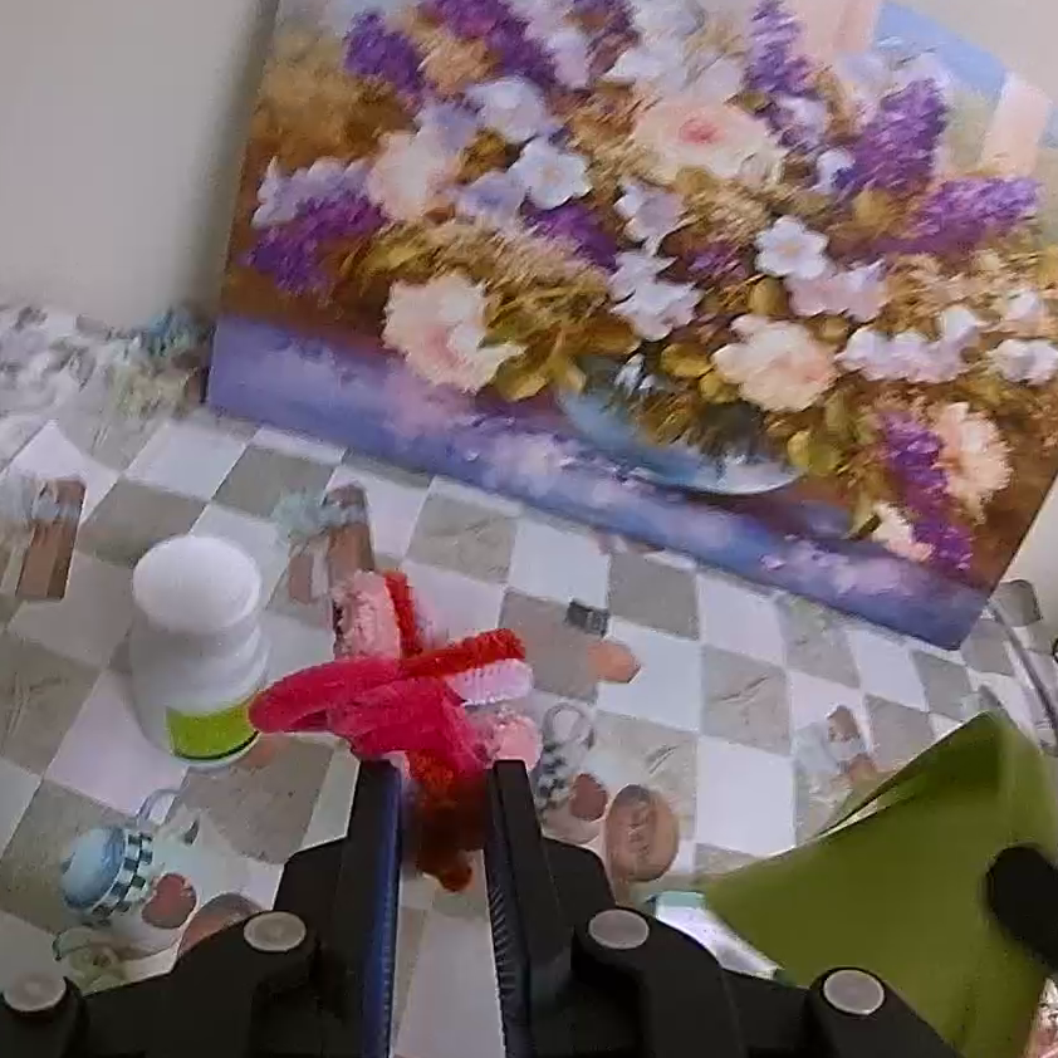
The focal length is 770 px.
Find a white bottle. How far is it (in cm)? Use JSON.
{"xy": [194, 638], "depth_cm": 27.1}
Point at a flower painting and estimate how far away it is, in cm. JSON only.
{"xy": [620, 214], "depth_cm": 40.4}
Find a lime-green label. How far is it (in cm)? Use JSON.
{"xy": [215, 735], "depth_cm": 31.4}
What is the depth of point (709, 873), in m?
0.348
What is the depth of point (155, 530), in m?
0.432
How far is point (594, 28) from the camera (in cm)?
34.6
